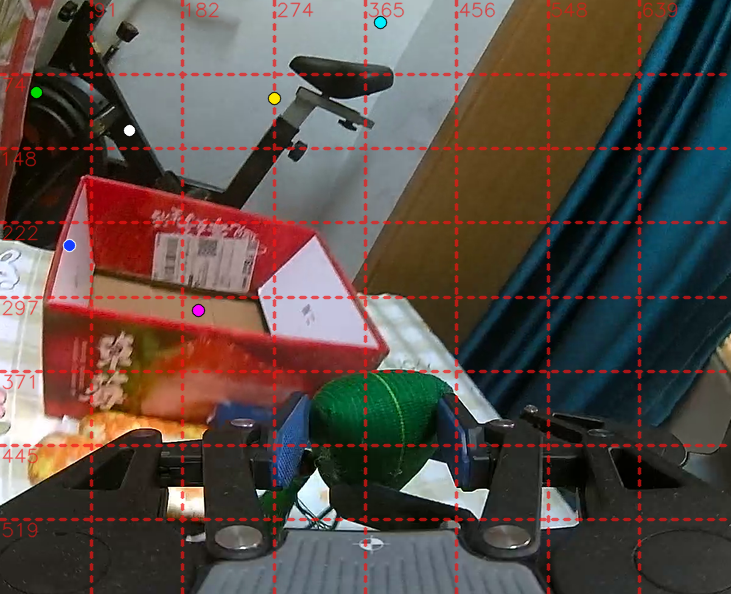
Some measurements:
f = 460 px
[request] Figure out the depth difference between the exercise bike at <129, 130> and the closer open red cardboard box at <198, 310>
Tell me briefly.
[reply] Around 42 centimetres deeper.
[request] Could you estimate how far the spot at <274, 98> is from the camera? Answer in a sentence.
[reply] It's 125 centimetres away.
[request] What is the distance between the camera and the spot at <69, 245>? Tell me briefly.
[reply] 34 centimetres.
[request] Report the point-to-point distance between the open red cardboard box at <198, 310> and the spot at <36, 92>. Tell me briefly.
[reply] roughly 83 centimetres
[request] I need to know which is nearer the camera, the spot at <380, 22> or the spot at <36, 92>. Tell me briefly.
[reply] Looks like the spot at <36, 92>.
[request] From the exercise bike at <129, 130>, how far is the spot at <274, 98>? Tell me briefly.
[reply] Around 46 centimetres.
